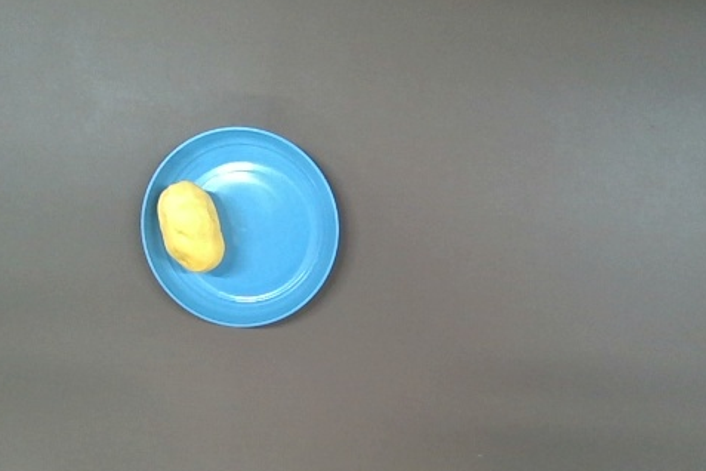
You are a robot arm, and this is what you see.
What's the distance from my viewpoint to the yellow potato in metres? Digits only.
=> 0.543
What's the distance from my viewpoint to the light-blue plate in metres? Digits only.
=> 0.591
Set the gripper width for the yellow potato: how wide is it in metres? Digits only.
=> 0.057
